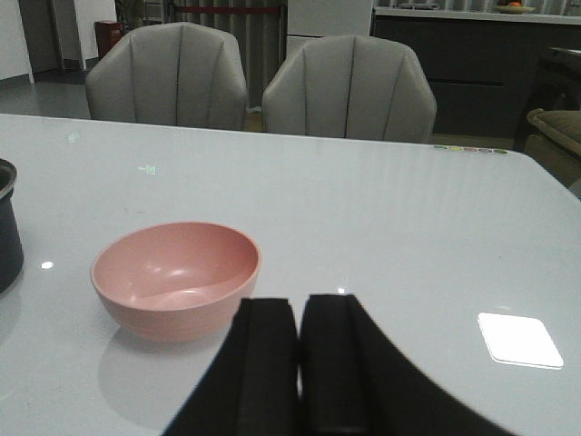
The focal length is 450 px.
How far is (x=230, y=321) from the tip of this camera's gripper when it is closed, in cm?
25.5

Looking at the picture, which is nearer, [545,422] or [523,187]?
[545,422]

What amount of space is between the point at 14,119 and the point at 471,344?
970 mm

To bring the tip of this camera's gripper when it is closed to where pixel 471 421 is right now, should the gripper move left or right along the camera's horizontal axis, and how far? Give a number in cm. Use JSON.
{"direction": "right", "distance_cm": 2.4}

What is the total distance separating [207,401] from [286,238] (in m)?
0.45

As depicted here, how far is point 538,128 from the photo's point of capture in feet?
4.55

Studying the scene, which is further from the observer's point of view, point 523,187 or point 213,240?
point 523,187

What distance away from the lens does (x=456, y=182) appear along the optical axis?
0.71m

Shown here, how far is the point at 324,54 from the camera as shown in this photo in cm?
123.6

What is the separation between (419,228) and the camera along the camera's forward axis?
562 mm

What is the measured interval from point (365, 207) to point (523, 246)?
195 mm

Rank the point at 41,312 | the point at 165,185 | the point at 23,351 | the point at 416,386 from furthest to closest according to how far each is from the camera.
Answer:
the point at 165,185
the point at 41,312
the point at 23,351
the point at 416,386

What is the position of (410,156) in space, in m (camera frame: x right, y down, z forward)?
(0.222, -0.091, 0.813)

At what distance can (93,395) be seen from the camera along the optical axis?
31.6 centimetres

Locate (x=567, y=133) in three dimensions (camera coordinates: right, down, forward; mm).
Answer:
(778, -206, 1255)

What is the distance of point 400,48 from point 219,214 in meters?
0.87

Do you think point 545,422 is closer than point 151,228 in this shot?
Yes

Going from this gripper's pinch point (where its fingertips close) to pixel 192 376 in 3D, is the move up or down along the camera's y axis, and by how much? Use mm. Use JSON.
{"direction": "down", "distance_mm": 94}

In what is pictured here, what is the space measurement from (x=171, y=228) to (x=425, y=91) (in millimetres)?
899

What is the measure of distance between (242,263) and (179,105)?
3.405 ft

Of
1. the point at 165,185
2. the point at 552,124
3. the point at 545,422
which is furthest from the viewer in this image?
the point at 552,124

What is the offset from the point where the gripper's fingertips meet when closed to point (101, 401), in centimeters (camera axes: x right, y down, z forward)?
(-13.2, 10.2, 19.5)

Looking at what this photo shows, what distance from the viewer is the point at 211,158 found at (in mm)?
768

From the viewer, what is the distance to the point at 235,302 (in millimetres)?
343

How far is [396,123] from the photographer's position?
1.19 m

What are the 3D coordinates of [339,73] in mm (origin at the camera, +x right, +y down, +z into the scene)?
(143, -371, 1242)

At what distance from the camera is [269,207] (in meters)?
0.60
